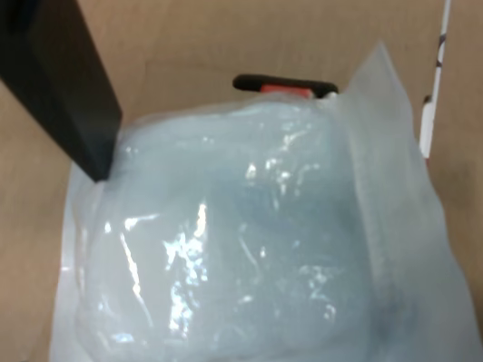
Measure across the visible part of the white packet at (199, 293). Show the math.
True size ≈ 8.7 cm
Edges: (51, 340), (443, 217)
Size in pixels = √((443 − 51)² + (340 − 217)²) = 411 px
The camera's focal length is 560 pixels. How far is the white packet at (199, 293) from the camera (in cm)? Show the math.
Depth = focal length × true size / size in pixels = 560 × 8.7 / 411 = 11.9 cm
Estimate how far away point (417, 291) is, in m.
0.113
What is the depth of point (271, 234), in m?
0.113
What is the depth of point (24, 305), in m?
0.124
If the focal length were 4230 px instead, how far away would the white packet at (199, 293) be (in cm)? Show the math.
Depth = focal length × true size / size in pixels = 4230 × 8.7 / 411 = 89.5 cm
